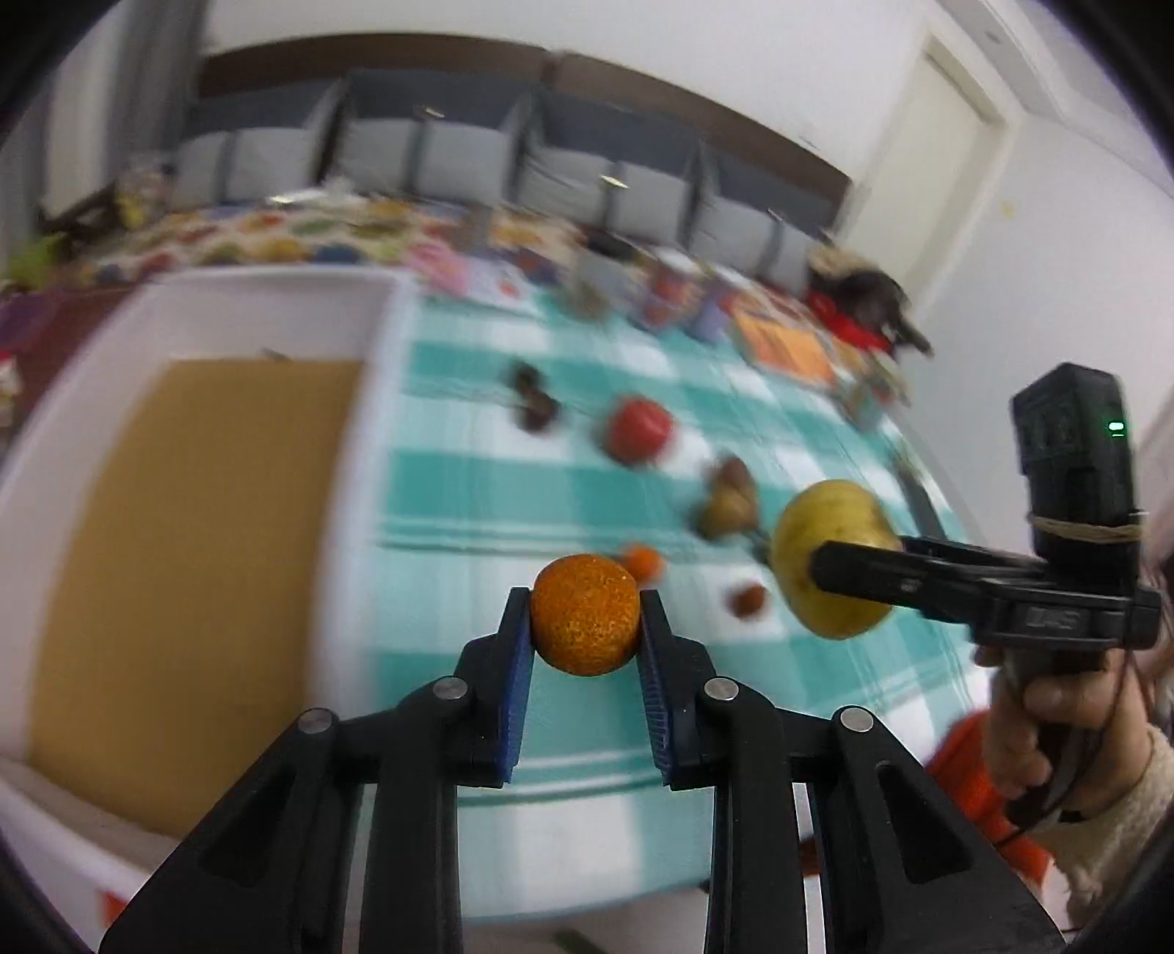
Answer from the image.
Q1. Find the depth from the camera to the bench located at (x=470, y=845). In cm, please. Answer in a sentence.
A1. Along the camera's viewing axis, the bench is 19.0cm out.

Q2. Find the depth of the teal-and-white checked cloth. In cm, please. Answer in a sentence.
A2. Along the camera's viewing axis, the teal-and-white checked cloth is 41.2cm out.

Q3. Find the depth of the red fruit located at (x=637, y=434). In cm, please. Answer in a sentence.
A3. Along the camera's viewing axis, the red fruit located at (x=637, y=434) is 40.2cm out.

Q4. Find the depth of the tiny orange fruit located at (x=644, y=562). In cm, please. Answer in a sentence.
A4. Along the camera's viewing axis, the tiny orange fruit located at (x=644, y=562) is 33.5cm out.

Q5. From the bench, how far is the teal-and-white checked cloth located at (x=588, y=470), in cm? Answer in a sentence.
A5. The 3D distance between the bench and the teal-and-white checked cloth comes to 31.7cm.

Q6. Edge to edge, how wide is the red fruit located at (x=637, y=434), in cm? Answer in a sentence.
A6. The true width of the red fruit located at (x=637, y=434) is 6.2cm.

